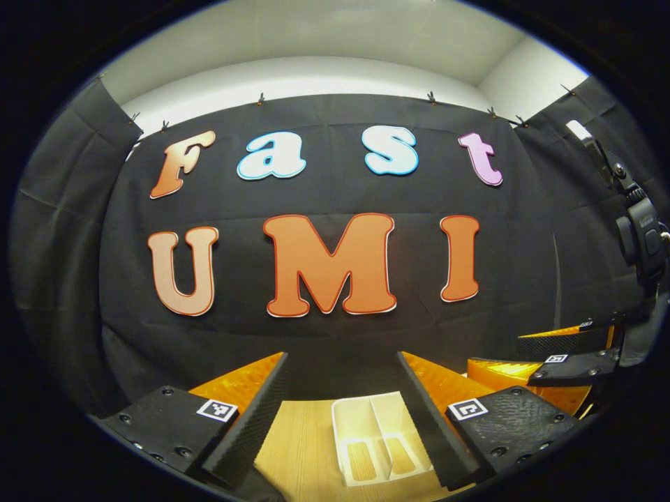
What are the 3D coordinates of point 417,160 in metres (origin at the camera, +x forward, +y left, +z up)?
(0.655, -0.272, 0.348)

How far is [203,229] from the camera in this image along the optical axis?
1.984ft

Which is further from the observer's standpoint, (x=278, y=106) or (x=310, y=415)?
(x=278, y=106)

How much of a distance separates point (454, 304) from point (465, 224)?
0.965 feet

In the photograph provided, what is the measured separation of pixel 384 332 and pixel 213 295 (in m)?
0.526

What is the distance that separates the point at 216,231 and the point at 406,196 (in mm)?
594

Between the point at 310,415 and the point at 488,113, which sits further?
the point at 488,113

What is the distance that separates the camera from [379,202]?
2.089 feet

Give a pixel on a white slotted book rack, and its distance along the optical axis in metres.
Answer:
(355, 417), 0.363 metres

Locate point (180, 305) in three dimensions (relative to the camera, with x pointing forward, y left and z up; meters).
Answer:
(0.577, 0.501, -0.195)

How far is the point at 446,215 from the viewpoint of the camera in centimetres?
64.6

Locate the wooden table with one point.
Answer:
(296,446)

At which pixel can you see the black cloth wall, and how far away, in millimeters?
[341,335], 597 millimeters

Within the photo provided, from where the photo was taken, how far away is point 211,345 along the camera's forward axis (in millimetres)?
573

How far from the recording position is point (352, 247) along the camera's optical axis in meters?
0.613

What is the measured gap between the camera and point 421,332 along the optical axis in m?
0.611

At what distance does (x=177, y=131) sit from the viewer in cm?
63.1

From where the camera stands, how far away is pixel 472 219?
64.0cm

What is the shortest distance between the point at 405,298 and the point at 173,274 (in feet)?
2.414
